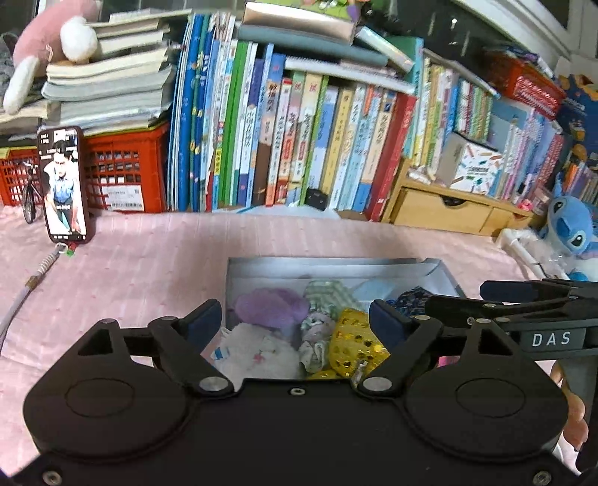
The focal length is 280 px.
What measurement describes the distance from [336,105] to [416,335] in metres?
0.39

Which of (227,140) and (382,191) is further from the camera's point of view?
(382,191)

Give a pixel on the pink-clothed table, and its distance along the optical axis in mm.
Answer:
(142, 261), 306 mm

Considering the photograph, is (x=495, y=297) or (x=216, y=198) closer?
(x=495, y=297)

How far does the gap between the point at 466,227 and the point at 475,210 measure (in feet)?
0.13

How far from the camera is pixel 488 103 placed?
41.8 centimetres

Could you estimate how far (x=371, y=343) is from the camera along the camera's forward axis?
0.620 ft

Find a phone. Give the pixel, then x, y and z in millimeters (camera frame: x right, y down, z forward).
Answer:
(63, 185), at (-308, -66, 267)

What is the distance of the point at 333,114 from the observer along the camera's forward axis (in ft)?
1.32

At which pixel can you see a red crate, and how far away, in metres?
(123,168), 0.329 metres

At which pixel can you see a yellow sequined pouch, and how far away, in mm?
(355,342), 194 mm

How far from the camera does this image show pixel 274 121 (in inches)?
15.08

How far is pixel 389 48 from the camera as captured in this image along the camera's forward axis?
32.4 centimetres

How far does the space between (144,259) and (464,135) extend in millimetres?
561

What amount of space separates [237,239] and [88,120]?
0.27 metres

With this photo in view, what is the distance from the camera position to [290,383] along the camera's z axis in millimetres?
62

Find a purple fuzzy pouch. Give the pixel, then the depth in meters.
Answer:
[271, 308], 0.230 meters

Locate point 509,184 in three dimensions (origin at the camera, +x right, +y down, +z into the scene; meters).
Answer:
(0.466, -0.113, 0.479)

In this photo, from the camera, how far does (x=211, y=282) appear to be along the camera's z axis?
307mm

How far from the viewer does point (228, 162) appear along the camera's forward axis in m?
0.40

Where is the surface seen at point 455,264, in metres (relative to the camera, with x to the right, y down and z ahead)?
(0.269, 0.050, 0.419)

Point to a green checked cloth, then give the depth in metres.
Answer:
[327,295], 0.253 metres

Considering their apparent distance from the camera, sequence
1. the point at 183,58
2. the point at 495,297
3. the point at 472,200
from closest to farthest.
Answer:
1. the point at 495,297
2. the point at 183,58
3. the point at 472,200
